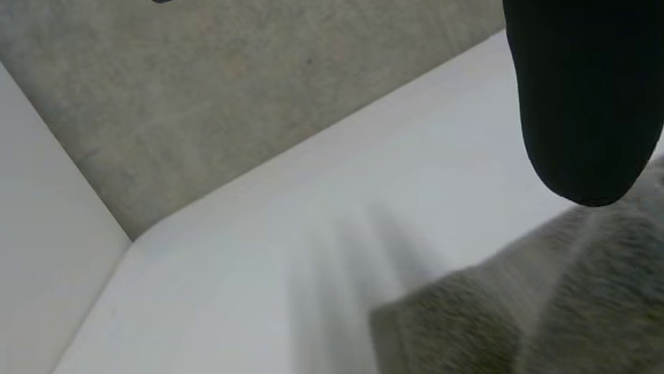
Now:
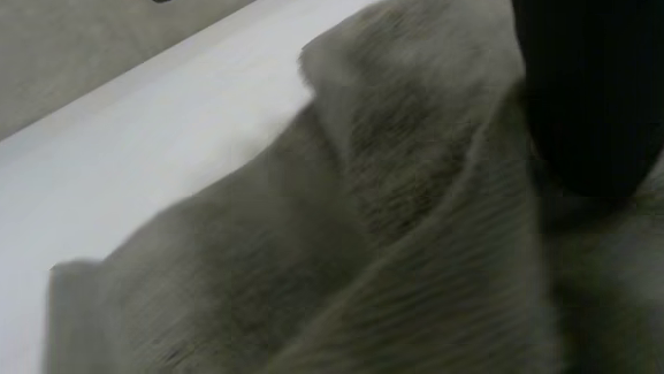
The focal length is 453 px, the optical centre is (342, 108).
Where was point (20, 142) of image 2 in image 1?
[361, 122]
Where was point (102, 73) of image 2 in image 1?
[418, 67]
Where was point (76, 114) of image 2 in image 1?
[405, 102]
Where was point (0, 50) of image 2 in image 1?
[346, 44]
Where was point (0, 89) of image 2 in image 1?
[343, 77]
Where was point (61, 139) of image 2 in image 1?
[402, 123]
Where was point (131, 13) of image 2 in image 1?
[446, 12]
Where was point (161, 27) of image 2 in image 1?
[470, 25]
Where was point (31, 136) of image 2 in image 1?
[369, 118]
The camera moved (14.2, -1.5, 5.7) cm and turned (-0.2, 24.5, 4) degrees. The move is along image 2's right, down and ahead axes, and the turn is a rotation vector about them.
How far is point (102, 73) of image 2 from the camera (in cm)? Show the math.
Match in image 1: (418, 67)
Lens distortion: small
Corrected for the turn = (418, 67) rotated by (0.2, -24.5, -4) degrees = (218, 66)
Parallax in x = 218 - 102 = 116 px
Pixels from centre = 218 - 342 = -124 px
Depth = (focal length · move right - pixels from centre · move ahead) / parallax = (453 · 14.2 - (-124) · 5.7) / 116 = (6432.6 - (-706.8)) / 116 = 7139.4 / 116 = 61.5 cm
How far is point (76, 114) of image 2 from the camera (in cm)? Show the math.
Match in image 1: (405, 102)
Lens distortion: small
Corrected for the turn = (405, 102) rotated by (0.2, -24.5, -4) degrees = (207, 103)
Parallax in x = 207 - 76 = 131 px
Pixels from centre = 207 - 342 = -135 px
Depth = (focal length · move right - pixels from centre · move ahead) / parallax = (453 · 14.2 - (-135) · 5.7) / 131 = (6432.6 - (-769.5)) / 131 = 7202.1 / 131 = 55.0 cm
